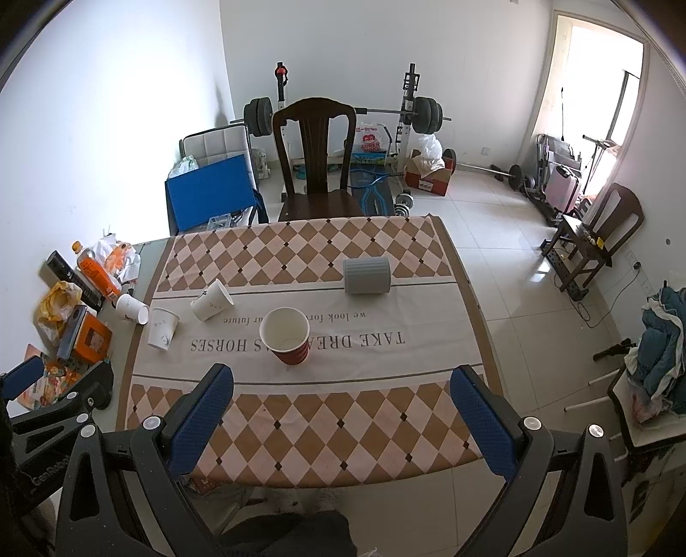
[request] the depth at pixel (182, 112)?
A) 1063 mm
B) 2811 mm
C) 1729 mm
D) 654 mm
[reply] A
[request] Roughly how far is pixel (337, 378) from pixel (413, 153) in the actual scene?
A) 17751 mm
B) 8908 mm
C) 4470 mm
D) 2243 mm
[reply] D
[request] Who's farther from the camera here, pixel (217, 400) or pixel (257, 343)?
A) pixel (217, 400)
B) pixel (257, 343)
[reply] B
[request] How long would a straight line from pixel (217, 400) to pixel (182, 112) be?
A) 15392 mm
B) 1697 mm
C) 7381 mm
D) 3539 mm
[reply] B
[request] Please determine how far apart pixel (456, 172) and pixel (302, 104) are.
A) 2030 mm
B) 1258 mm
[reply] A
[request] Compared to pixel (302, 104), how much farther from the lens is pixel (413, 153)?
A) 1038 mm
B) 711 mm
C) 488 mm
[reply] A
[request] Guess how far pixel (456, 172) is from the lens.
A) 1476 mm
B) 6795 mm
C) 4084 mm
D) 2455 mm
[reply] D
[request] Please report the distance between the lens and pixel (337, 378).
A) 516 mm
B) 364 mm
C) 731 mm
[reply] A
